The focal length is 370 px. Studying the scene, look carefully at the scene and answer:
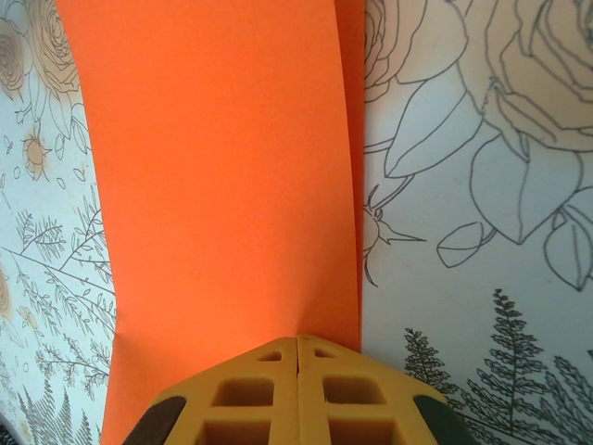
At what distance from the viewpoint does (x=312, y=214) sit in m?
0.08

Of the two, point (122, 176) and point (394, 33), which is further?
point (122, 176)

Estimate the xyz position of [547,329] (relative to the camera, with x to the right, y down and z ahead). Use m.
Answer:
(0.043, 0.018, 0.062)

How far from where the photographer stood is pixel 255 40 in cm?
7.6

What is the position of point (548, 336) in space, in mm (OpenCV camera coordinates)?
(43, 20, 62)

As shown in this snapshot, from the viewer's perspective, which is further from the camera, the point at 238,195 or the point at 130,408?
the point at 130,408

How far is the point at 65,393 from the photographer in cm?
19.7

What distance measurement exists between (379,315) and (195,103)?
0.07 m

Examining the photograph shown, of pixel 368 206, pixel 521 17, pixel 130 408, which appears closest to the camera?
pixel 521 17

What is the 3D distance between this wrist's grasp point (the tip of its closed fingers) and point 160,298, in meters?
0.05

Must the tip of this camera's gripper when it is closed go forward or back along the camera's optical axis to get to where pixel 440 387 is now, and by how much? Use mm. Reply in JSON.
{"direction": "back", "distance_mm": 19}

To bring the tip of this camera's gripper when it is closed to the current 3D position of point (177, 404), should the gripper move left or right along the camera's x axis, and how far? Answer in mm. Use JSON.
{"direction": "left", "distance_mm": 21}

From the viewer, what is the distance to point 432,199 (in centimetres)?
6.7

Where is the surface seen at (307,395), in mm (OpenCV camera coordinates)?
(2, 31, 64)

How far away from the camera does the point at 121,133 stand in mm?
109

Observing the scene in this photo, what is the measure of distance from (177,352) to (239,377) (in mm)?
59

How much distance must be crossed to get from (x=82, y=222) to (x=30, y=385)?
0.524 feet

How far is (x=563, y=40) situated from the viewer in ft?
0.17

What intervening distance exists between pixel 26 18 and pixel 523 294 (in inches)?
6.72

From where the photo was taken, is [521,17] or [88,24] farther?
[88,24]

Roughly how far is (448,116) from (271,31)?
1.52 inches

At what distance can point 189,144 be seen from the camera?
9.5 cm

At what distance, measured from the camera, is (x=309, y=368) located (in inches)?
2.90

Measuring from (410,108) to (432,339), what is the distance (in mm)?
45

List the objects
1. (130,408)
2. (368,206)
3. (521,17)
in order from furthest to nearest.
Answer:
1. (130,408)
2. (368,206)
3. (521,17)

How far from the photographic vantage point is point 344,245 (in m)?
0.08

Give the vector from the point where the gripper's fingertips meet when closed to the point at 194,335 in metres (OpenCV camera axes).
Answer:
(-0.033, 0.002, 0.021)
